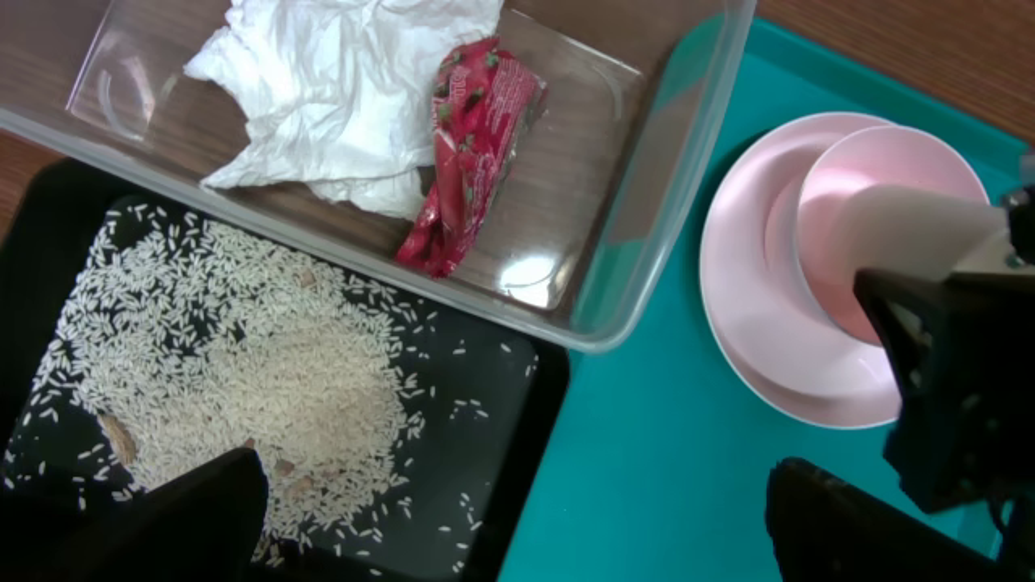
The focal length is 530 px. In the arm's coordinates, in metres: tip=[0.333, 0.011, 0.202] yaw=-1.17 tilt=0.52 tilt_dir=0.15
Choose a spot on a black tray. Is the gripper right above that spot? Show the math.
Black tray: at (476, 453)
Where the gripper would land: (467, 366)
Gap right in the image ≈ 0.005 m
Gap up in the image ≈ -0.050 m
Image right, in the arm's axes = (cos(yaw), sin(yaw)) = (cos(-1.17), sin(-1.17)) = (0.390, -0.921)
Image up, in the arm's axes = (-sin(yaw), cos(yaw)) = (0.921, 0.390)
Move = gap right × image right + gap up × image up = 0.005 × (0.390, -0.921) + (-0.050) × (0.921, 0.390) = (-0.044, -0.024) m
Goal = tip + move = (0.333, 0.011) + (-0.044, -0.024) = (0.289, -0.013) m
Distance to move = √((-0.044)² + (-0.024)²) = 0.050 m
Lined up (within 0.02 m)? 0.050 ≥ 0.02, so no
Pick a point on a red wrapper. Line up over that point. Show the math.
Red wrapper: at (490, 91)
Where the gripper would land: (467, 366)
Gap right in the image ≈ 0.008 m
Gap up in the image ≈ 0.142 m
Image right, in the arm's axes = (cos(yaw), sin(yaw)) = (cos(-1.17), sin(-1.17)) = (0.390, -0.921)
Image up, in the arm's axes = (-sin(yaw), cos(yaw)) = (0.921, 0.390)
Move = gap right × image right + gap up × image up = 0.008 × (0.390, -0.921) + 0.142 × (0.921, 0.390) = (0.134, 0.048) m
Goal = tip + move = (0.333, 0.011) + (0.134, 0.048) = (0.467, 0.059) m
Distance to move = √(0.134² + 0.048²) = 0.142 m
Lined up before moving (within 0.02 m)? 0.142 ≥ 0.02, so no
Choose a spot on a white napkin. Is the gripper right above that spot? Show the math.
White napkin: at (325, 63)
Where the gripper would land: (467, 366)
Gap right in the image ≈ -0.074 m
Gap up in the image ≈ 0.154 m
Image right, in the arm's axes = (cos(yaw), sin(yaw)) = (cos(-1.17), sin(-1.17)) = (0.390, -0.921)
Image up, in the arm's axes = (-sin(yaw), cos(yaw)) = (0.921, 0.390)
Move = gap right × image right + gap up × image up = -0.074 × (0.390, -0.921) + 0.154 × (0.921, 0.390) = (0.113, 0.128) m
Goal = tip + move = (0.333, 0.011) + (0.113, 0.128) = (0.446, 0.139) m
Distance to move = √(0.113² + 0.128²) = 0.171 m
Lined up (within 0.02 m)? 0.171 ≥ 0.02, so no
